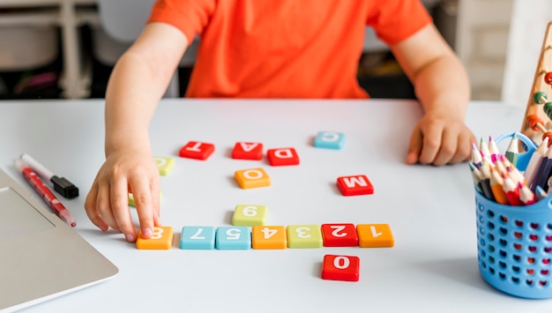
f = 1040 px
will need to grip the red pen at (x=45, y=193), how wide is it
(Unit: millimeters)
13 millimeters.
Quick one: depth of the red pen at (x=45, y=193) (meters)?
1.233 meters.
